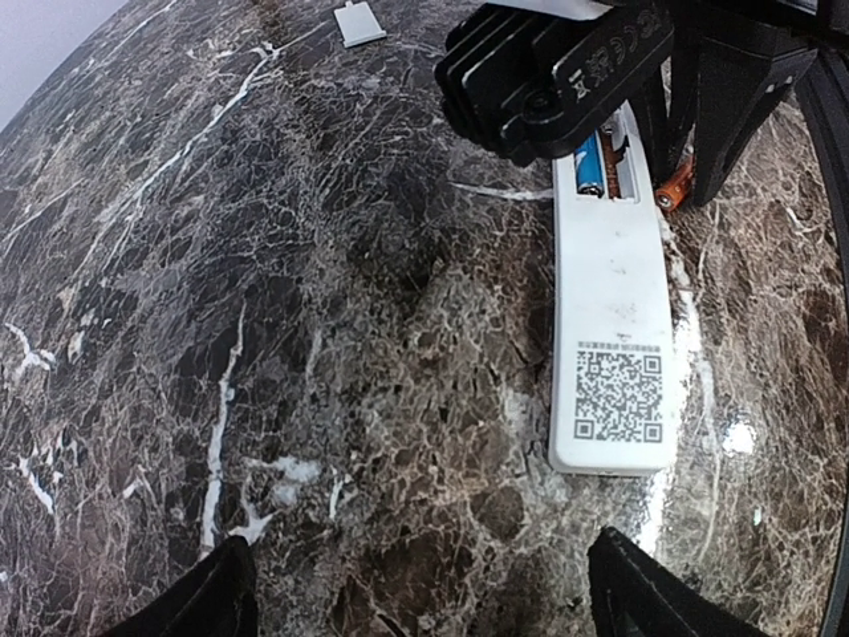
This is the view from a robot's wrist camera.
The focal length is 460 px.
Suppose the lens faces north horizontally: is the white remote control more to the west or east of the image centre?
east
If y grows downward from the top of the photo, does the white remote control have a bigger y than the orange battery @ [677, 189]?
yes
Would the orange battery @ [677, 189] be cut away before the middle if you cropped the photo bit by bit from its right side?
yes
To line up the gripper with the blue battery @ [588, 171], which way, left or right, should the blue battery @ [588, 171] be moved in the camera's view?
left
